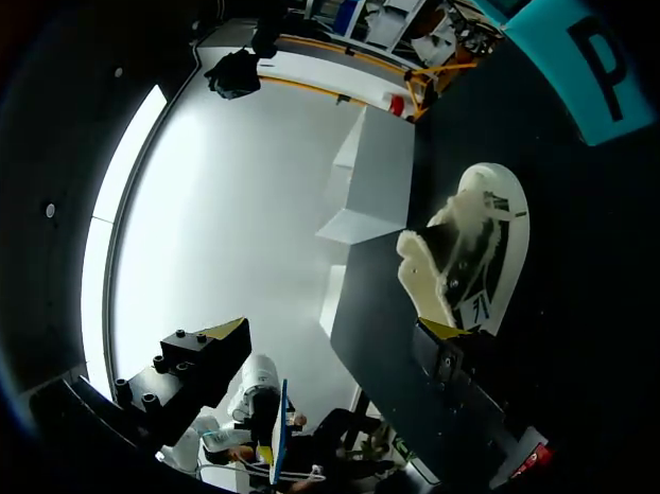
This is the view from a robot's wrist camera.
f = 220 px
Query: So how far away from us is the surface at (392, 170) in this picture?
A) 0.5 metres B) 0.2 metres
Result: A)
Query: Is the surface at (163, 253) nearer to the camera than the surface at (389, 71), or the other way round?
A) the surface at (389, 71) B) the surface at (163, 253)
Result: B)
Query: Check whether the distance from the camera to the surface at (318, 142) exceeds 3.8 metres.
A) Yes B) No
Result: B)
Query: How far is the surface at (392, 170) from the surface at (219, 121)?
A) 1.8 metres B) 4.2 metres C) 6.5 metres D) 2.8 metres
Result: A)
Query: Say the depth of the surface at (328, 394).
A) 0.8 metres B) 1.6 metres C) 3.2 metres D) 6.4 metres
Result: B)
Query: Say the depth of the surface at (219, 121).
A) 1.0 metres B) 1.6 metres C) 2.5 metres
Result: B)
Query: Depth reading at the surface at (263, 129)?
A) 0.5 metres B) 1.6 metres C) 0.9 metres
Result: B)
